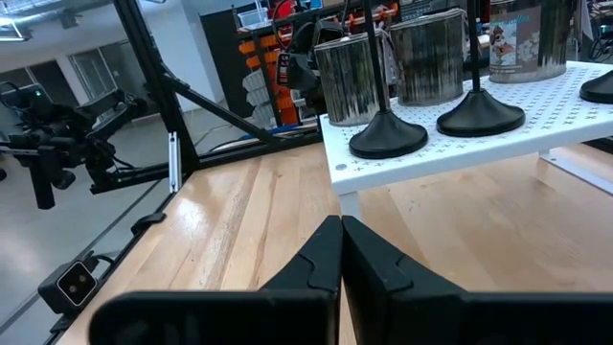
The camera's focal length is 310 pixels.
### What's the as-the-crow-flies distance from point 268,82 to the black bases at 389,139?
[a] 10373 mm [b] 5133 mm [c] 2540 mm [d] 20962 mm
[c] 2540 mm

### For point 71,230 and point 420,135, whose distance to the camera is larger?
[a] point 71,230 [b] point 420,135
[a] point 71,230

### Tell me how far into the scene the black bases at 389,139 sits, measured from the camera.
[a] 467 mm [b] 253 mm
[b] 253 mm

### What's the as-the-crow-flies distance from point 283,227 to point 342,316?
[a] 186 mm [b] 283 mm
[a] 186 mm

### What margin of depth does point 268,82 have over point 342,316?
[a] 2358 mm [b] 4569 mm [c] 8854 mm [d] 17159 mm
[a] 2358 mm

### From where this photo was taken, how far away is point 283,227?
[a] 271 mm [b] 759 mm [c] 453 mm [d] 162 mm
[c] 453 mm

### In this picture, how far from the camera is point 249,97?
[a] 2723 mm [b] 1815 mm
[a] 2723 mm

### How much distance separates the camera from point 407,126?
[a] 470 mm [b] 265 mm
[b] 265 mm

